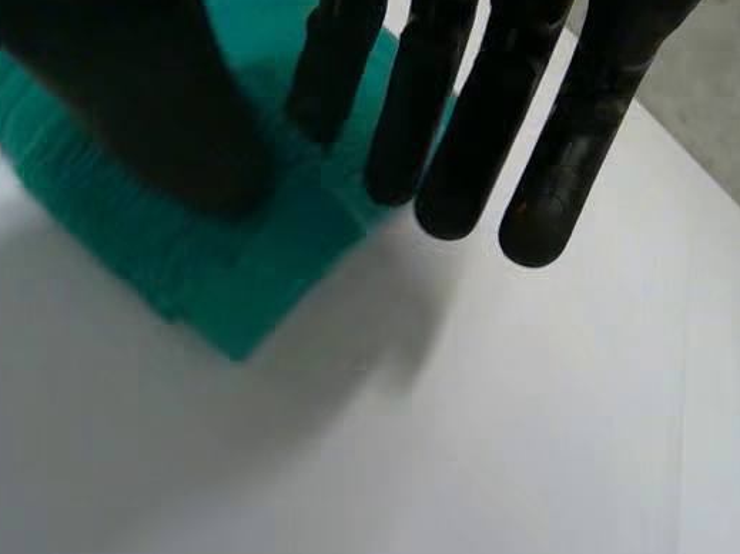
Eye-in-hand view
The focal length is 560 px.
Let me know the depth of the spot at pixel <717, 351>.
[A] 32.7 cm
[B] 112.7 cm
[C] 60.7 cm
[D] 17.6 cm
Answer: [A]
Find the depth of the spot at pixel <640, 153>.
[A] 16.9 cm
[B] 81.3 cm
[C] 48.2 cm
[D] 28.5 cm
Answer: [C]
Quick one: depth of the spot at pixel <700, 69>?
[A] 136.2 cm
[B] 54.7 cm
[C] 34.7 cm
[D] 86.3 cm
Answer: [B]
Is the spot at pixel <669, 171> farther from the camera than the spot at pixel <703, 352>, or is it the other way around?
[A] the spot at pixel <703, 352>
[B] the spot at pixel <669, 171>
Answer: [B]
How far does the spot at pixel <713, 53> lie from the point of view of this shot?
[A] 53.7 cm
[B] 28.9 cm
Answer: [A]
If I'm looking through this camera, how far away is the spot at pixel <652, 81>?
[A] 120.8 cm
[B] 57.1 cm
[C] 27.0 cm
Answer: [B]
